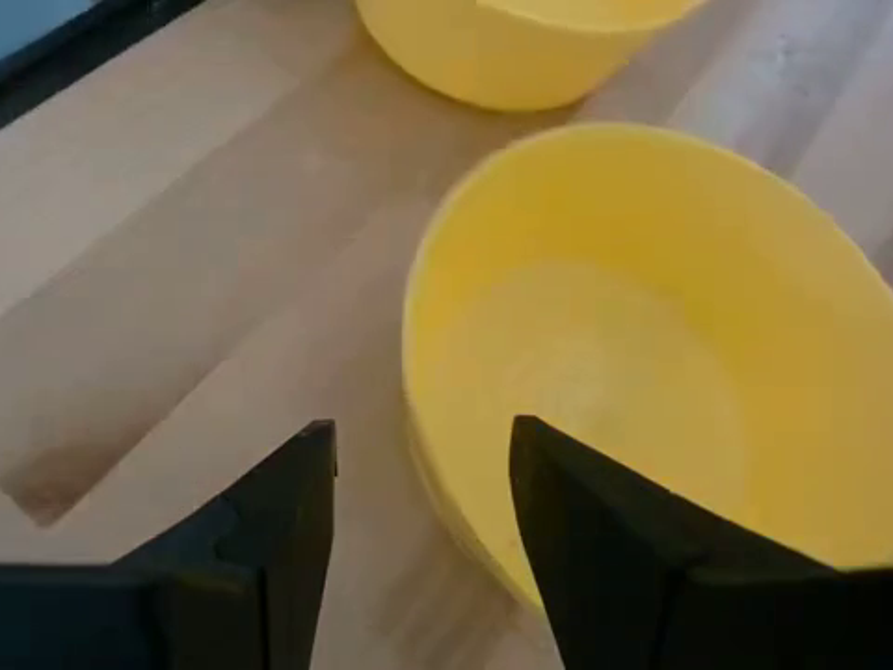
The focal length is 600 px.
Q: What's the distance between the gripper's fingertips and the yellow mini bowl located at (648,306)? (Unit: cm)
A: 9.7
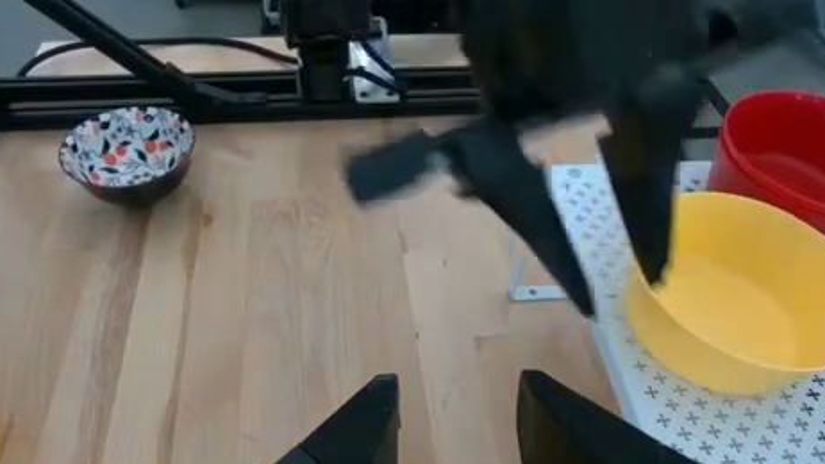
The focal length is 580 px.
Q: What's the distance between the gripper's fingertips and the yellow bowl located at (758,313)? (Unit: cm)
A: 29.5
